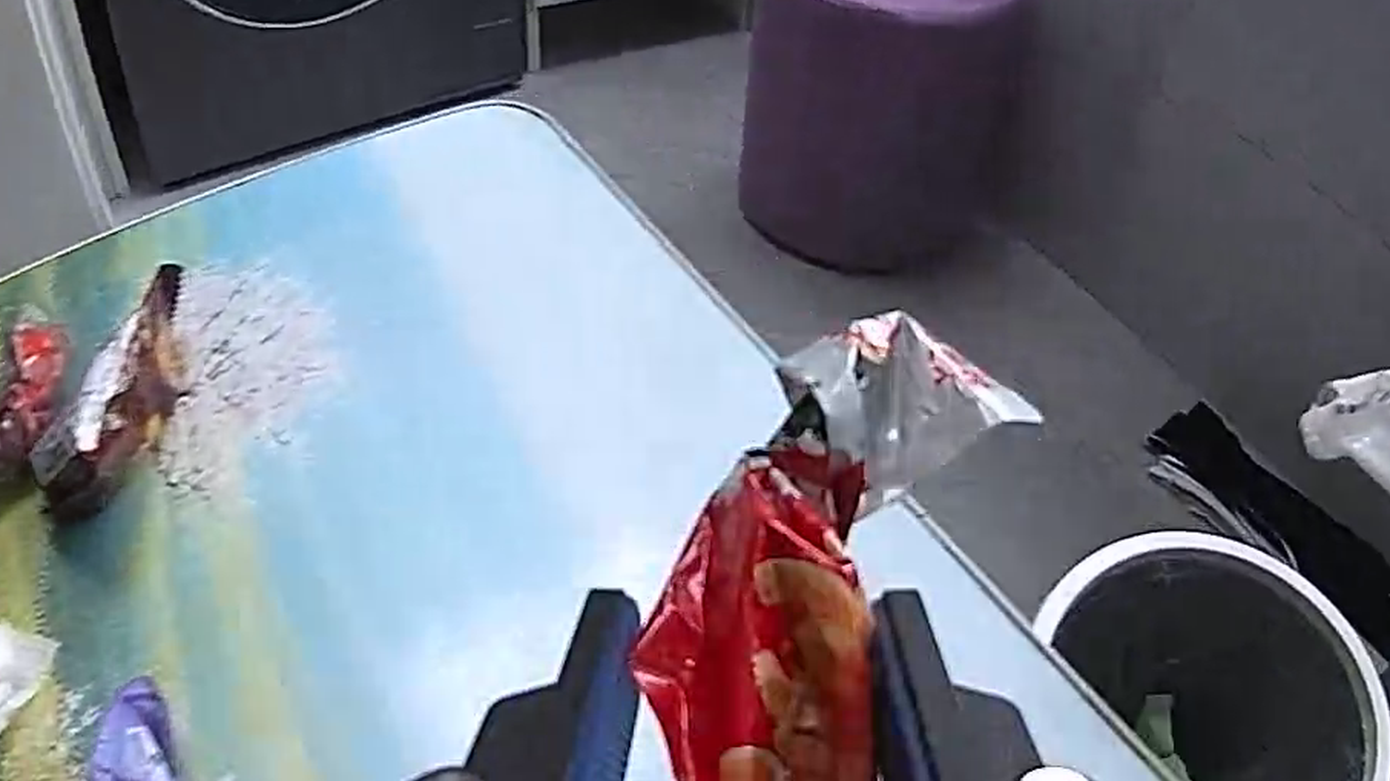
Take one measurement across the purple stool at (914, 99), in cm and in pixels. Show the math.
Physical span ~ 29.7 cm
Edges: (747, 83), (1005, 109)
Apparent span = sqrt((1005 - 747)**2 + (109 - 83)**2) = 259 px
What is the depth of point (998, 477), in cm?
91.7
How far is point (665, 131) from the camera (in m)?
1.328
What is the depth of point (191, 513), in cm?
26.9
